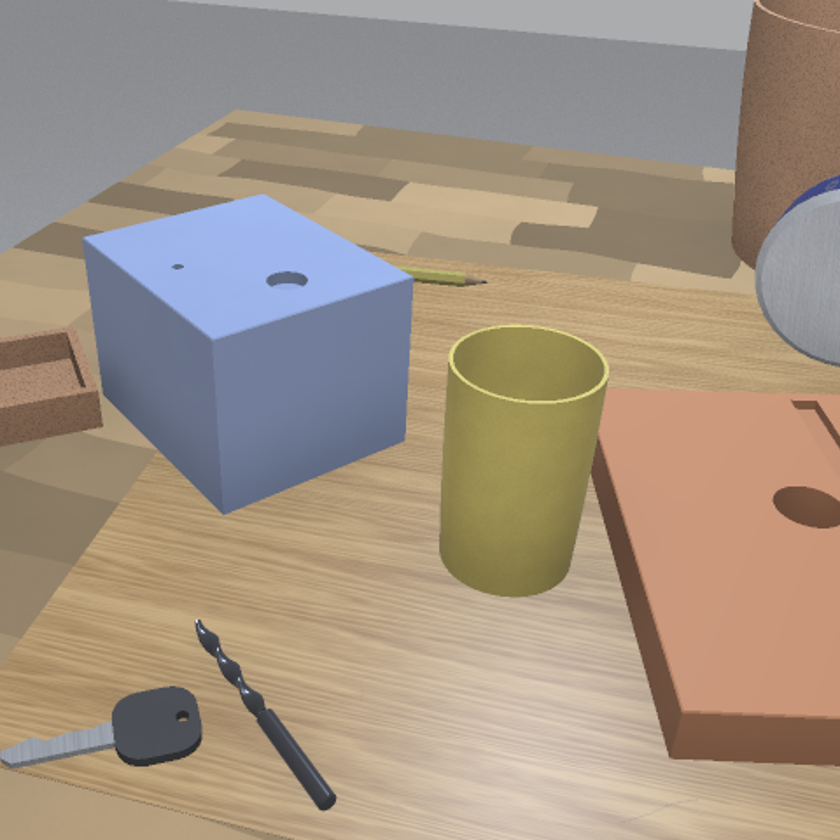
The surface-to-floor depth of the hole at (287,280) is 0.5 centimetres.
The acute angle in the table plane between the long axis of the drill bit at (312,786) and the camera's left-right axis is 54°.
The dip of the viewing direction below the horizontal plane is 33°.
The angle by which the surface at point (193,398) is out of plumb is 0°.
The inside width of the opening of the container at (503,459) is 4.7 centimetres.
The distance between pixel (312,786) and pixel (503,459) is 11.2 centimetres.
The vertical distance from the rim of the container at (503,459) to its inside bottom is 7.3 centimetres.
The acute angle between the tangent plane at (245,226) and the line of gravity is 90°.
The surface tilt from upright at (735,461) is 90°.
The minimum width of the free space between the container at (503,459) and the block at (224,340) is 5.1 centimetres.
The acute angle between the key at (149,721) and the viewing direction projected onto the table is 69°.
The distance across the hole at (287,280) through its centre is 1.6 centimetres.
